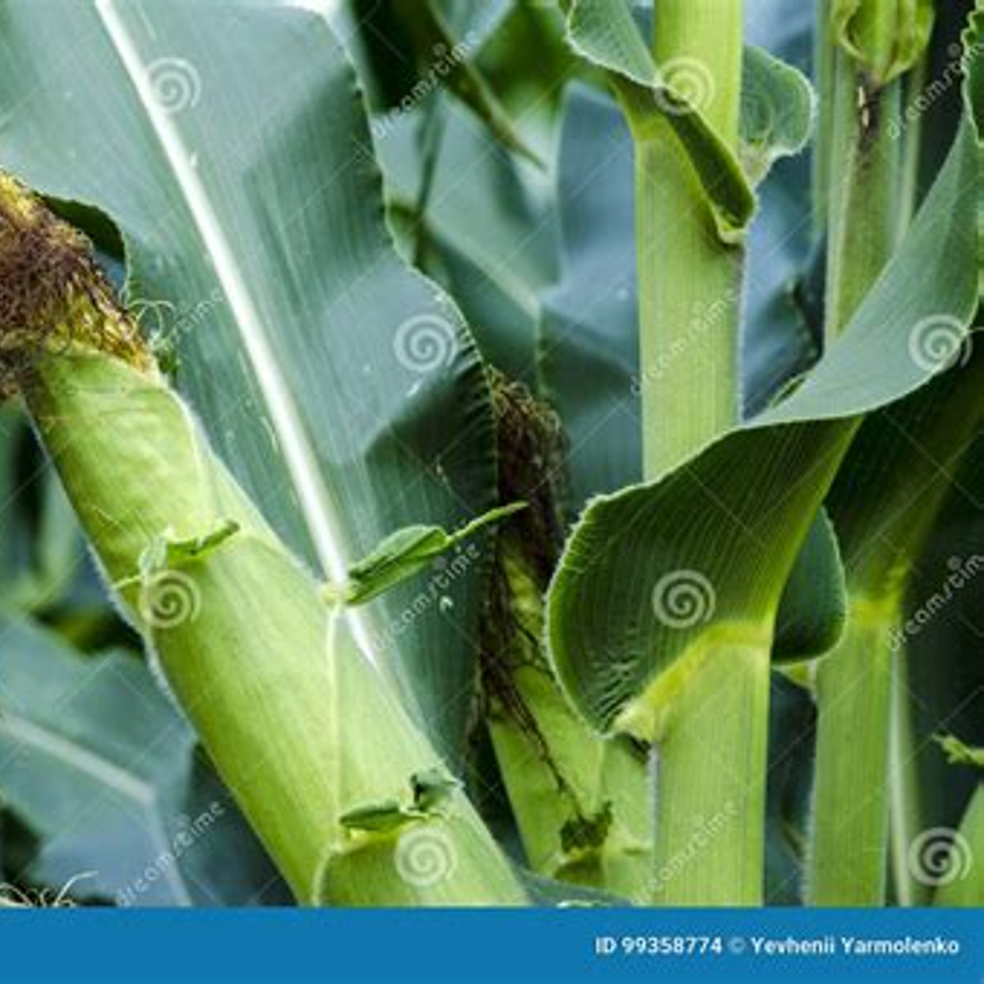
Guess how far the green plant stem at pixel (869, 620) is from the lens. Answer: 40.4 in
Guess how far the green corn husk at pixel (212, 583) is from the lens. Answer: 36.1 in
